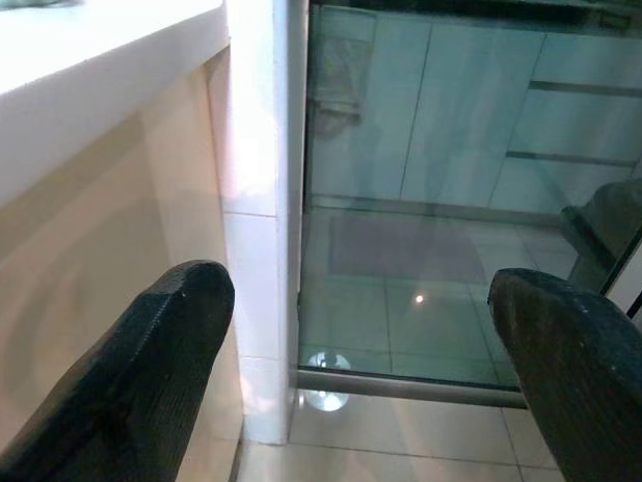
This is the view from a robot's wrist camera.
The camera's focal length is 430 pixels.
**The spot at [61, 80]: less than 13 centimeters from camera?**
nope

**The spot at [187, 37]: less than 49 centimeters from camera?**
yep

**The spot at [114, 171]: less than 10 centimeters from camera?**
nope

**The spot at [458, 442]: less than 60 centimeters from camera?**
nope

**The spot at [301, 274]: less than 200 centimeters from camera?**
yep

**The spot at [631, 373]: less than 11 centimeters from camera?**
yep

